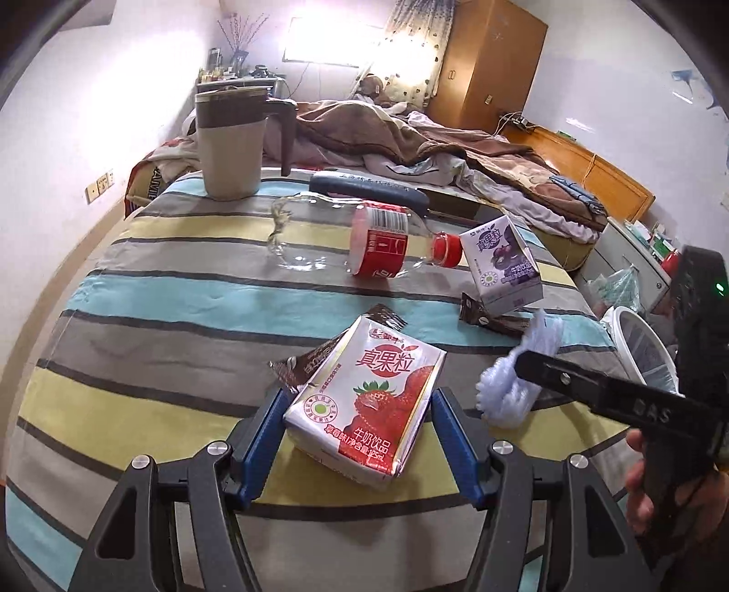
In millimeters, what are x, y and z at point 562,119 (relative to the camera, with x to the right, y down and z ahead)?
(1440, -1429, 1218)

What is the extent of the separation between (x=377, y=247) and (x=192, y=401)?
0.154 meters

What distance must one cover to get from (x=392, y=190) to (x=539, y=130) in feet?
6.709

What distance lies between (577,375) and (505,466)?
0.085 metres

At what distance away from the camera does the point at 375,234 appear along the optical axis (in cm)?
18.8

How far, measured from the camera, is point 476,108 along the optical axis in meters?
1.600

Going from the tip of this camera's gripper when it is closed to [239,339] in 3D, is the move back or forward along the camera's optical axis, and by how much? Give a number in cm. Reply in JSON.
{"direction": "forward", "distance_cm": 3.3}

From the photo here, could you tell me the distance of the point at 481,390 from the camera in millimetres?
160

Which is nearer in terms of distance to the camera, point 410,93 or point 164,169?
point 164,169

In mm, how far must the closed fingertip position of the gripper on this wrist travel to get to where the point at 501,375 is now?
89

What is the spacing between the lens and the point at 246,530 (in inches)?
3.66

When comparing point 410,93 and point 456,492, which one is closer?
point 456,492

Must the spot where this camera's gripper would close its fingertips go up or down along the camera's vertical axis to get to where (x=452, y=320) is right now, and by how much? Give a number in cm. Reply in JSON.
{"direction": "up", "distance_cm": 3.4}

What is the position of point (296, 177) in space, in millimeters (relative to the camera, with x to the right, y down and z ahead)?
(-89, -195, 344)

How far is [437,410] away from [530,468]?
0.051 m

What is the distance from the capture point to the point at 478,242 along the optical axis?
213 mm

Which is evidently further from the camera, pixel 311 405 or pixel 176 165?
pixel 176 165

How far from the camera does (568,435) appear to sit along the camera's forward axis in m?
0.156

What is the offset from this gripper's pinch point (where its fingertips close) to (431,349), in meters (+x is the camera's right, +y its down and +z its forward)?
(0.035, -0.020, 0.005)

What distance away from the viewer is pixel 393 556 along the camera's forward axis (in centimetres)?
9.7

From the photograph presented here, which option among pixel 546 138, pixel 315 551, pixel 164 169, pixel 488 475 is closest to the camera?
pixel 488 475

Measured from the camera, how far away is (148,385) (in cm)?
12.6

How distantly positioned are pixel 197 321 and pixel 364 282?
0.130 meters

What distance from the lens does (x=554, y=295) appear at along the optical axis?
0.912 ft

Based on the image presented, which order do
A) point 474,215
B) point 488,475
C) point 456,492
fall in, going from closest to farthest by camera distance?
point 488,475, point 456,492, point 474,215

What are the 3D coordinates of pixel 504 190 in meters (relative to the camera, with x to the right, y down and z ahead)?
(0.511, -0.463, 0.837)

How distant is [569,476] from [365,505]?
0.094 meters
